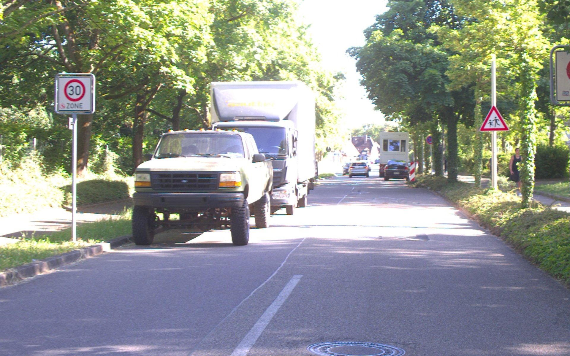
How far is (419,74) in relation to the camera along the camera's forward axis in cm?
4576

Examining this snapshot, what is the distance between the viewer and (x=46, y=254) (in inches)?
593

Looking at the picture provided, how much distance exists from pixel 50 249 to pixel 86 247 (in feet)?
1.94

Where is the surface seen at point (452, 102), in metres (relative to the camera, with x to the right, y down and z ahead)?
(7.25, -3.04, 43.42)

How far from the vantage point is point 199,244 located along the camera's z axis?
59.4ft

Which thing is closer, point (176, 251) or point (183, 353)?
point (183, 353)

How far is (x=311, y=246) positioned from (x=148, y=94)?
24251 millimetres

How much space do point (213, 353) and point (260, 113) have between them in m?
19.2

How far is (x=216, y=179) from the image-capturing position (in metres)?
17.6

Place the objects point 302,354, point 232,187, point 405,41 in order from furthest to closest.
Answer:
point 405,41, point 232,187, point 302,354

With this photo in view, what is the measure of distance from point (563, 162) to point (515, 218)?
3697 centimetres

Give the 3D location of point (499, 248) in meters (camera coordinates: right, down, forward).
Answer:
(3.83, 1.31, 17.98)

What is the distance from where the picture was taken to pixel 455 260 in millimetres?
15737

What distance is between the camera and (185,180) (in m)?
17.6

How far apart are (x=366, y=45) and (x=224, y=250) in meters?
32.2

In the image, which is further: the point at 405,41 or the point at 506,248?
the point at 405,41

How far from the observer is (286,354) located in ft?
25.9

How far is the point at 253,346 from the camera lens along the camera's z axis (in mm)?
8199

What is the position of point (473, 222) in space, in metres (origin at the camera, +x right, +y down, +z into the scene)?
(4.66, 1.16, 24.91)

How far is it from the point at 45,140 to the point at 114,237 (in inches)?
553

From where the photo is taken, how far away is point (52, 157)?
3070 cm

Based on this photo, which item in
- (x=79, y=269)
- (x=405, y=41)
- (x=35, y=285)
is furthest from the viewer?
(x=405, y=41)

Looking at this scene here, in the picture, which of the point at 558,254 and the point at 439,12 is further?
the point at 439,12
